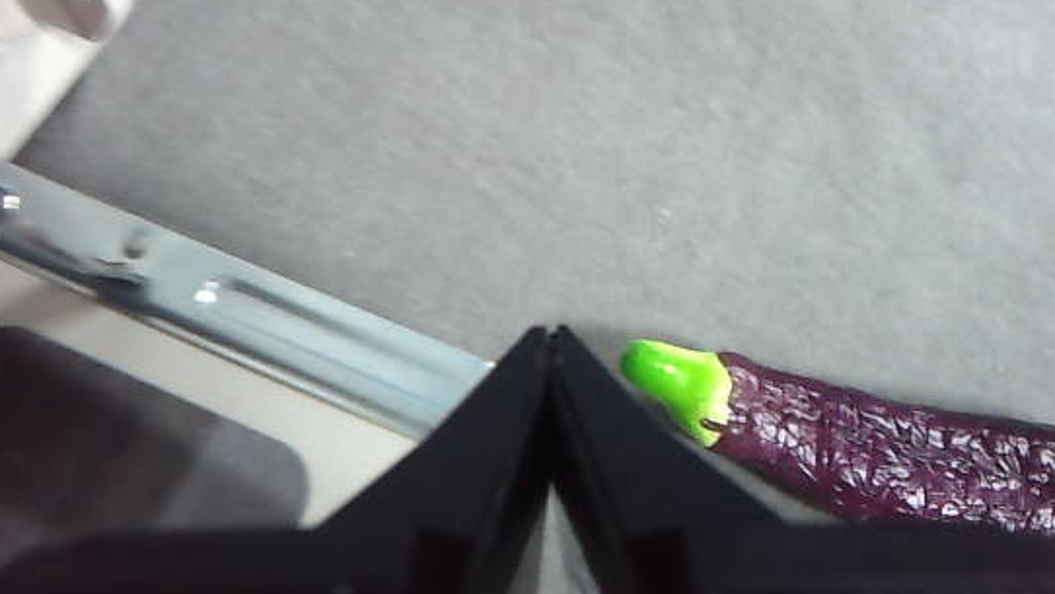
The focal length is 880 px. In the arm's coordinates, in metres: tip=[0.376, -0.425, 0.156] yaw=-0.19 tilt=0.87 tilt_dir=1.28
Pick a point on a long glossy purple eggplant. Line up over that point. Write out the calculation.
Long glossy purple eggplant: pixel (859, 454)
Where the gripper would land: (496, 530)
Offset right in the picture ≈ 0.097 m
Offset up in the picture ≈ 0.017 m
Picture right, in the arm's axes = (cos(yaw), sin(yaw)) = (cos(-0.19), sin(-0.19)) = (0.982, -0.189)
Picture up, in the arm's axes = (-sin(yaw), cos(yaw)) = (0.189, 0.982)
Move = offset right × picture right + offset up × picture up = 0.097 × (0.982, -0.189) + 0.017 × (0.189, 0.982) = (0.098, -0.002) m
New position = tip + move = (0.376, -0.425) + (0.098, -0.002) = (0.474, -0.427) m
Distance to move = √(0.098² + (-0.002)²) = 0.098 m
Lined up before moving (within 0.02 m)? 0.098 ≥ 0.02, so no
